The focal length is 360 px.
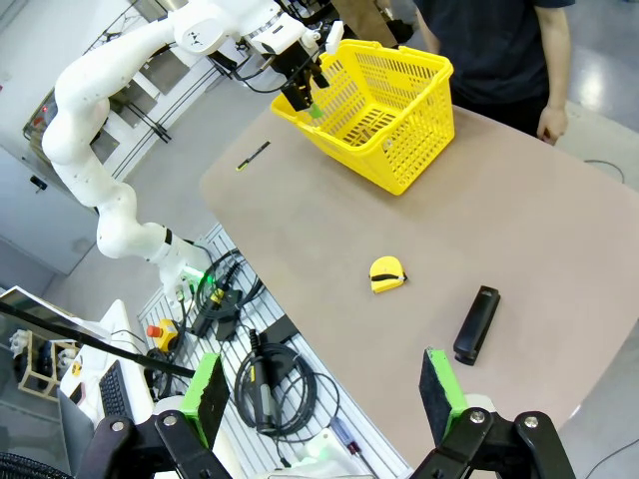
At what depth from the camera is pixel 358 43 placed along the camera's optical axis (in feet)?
2.42

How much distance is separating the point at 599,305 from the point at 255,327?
0.80 meters

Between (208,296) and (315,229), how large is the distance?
464mm

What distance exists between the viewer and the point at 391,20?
259.7 centimetres

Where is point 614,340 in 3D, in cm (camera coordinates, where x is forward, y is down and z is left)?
(39.2, 13.8, -43.3)

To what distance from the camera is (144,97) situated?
3.70 metres

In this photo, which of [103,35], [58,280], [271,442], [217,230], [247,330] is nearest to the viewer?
[271,442]

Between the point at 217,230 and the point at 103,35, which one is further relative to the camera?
the point at 103,35

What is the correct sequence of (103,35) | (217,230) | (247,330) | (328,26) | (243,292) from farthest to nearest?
(103,35)
(217,230)
(243,292)
(247,330)
(328,26)

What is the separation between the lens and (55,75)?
2866 mm

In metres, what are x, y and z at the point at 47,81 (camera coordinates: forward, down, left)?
(2.844, -1.803, 2.964)

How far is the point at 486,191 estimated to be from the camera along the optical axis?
621mm

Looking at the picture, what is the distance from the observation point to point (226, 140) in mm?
3121

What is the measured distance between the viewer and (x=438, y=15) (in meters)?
0.72

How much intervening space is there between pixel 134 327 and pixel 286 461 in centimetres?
83.8

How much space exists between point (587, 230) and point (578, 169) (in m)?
0.13

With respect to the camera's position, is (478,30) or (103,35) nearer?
(478,30)

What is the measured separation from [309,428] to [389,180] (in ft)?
1.81

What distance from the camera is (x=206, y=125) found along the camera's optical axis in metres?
3.55

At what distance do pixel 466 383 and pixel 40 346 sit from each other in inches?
146.65

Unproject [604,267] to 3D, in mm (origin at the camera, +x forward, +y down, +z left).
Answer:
(446, 33, -450)

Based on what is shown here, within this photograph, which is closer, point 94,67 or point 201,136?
point 94,67

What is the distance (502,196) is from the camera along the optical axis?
600 millimetres
